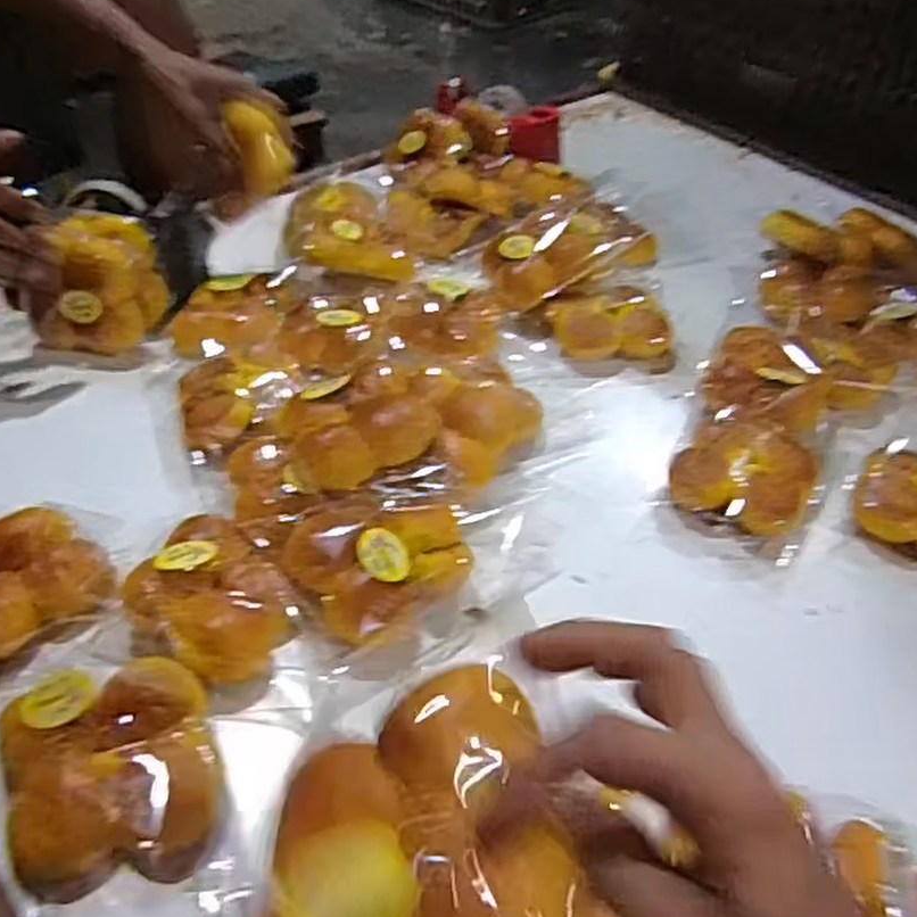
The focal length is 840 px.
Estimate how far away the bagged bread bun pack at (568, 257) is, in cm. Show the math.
Opposite edges: (492, 292), (648, 231)
Actual size ≈ 18.2 cm
Apparent size = √((648 - 492)² + (292 - 231)²) = 168 px
Distance from the camera = focal length × actual size / apparent size = 840 × 18.2 / 168 = 91.0 cm
